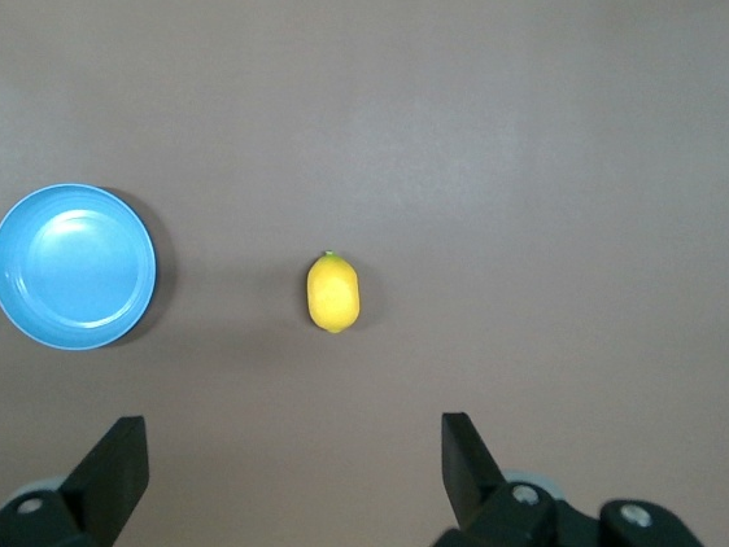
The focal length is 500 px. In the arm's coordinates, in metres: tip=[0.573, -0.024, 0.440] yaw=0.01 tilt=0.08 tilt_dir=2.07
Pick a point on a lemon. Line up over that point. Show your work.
Lemon: pixel (335, 292)
Spot straight below the gripper: (329, 276)
Gap right in the image ≈ 0.007 m
Gap up in the image ≈ -0.016 m
Image right, in the arm's axes = (cos(yaw), sin(yaw)) = (cos(0.01), sin(0.01)) = (1.000, 0.010)
Image up, in the arm's axes = (-sin(yaw), cos(yaw)) = (-0.010, 1.000)
Move = gap right × image right + gap up × image up = 0.007 × (1.000, 0.010) + (-0.016) × (-0.010, 1.000) = (0.007, -0.016) m
Target = tip + move = (0.573, -0.024) + (0.007, -0.016) = (0.580, -0.040) m
Distance to move = √(0.007² + (-0.016)²) = 0.017 m
Lined up before moving (within 0.02 m)? 0.017 < 0.02, so yes
